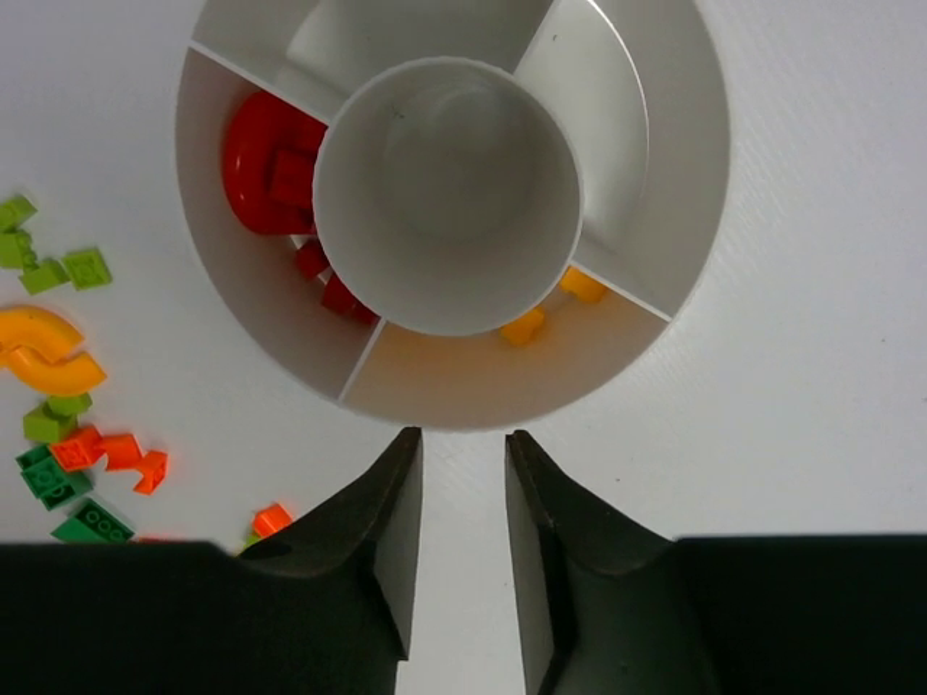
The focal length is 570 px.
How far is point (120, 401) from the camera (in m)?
0.282
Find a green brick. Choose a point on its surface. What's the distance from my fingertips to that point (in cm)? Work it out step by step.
Where the fingertips would meet: at (463, 437), depth ≈ 14.9 cm
Green brick: at (89, 271), depth ≈ 25.3 cm
Ahead = object depth - fingertip depth = 25.3 - 14.9 = 10.4 cm
Right of the fingertips ≈ -17.0 cm
Down from the fingertips ≈ -5.9 cm
Distance = √(ahead² + right² + down²) = √(10.4² + (-17.0)² + (-5.9)²) = 20.8 cm
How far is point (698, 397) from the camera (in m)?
0.283
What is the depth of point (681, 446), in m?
0.295
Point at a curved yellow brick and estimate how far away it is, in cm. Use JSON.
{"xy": [68, 377], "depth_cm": 26.9}
